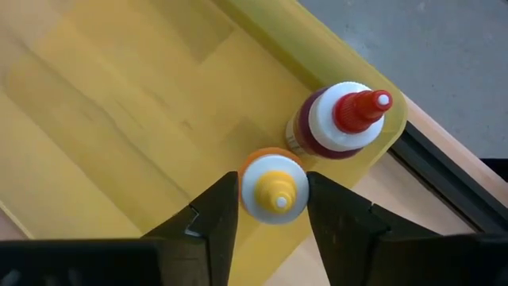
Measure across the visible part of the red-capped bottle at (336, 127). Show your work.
True span ~ 3.4 cm
Endpoints: (333, 158), (343, 82)
Span in the image = sqrt((343 - 333)**2 + (158 - 82)**2) = 77 px
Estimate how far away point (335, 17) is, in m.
1.08
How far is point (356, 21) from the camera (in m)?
1.08
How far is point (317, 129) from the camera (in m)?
0.11
